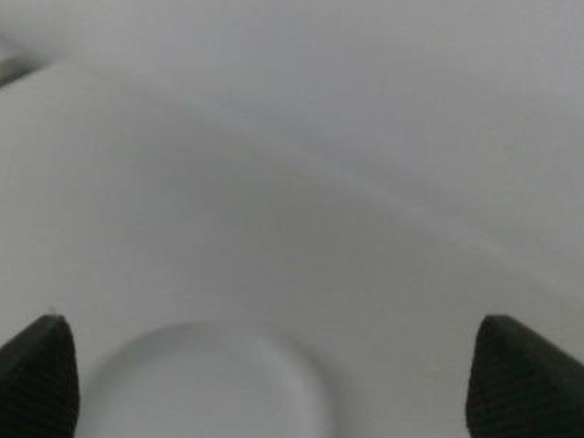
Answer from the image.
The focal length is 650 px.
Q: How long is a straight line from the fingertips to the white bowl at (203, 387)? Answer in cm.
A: 41.0 centimeters
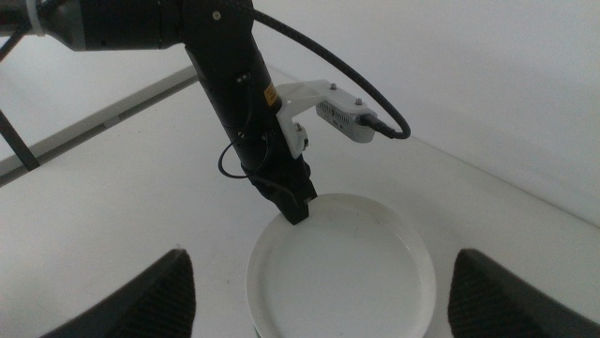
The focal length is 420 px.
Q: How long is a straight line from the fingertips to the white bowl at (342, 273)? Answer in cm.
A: 40.0 centimeters
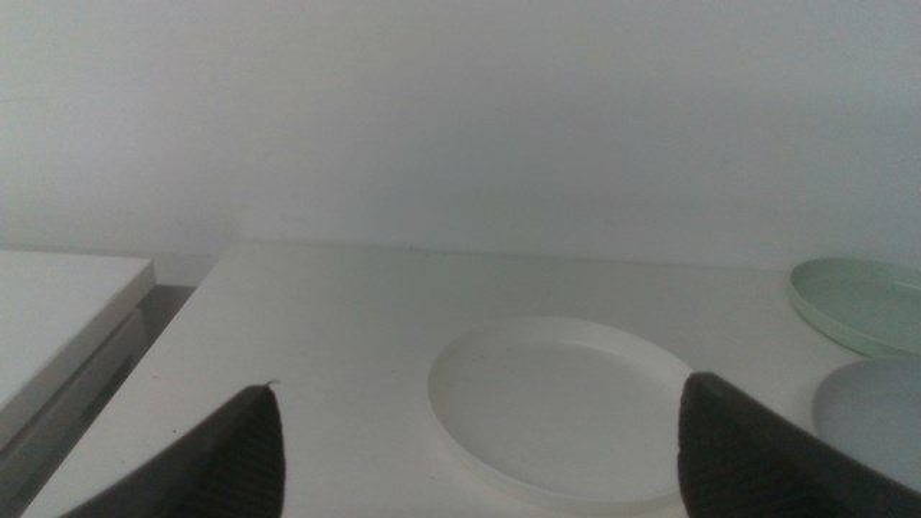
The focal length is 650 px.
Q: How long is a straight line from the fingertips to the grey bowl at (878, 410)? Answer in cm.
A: 44.7 centimeters
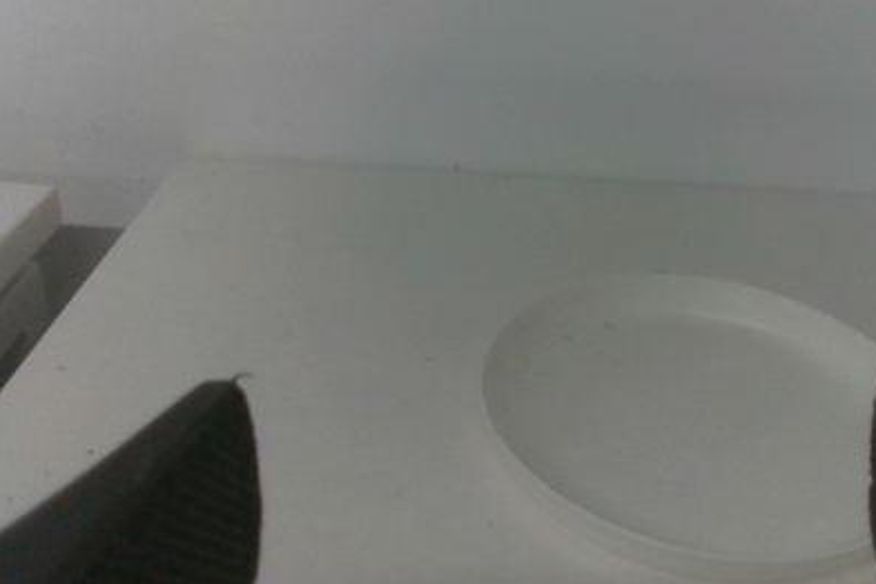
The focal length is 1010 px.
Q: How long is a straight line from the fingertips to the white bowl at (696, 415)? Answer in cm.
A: 33.0 centimeters
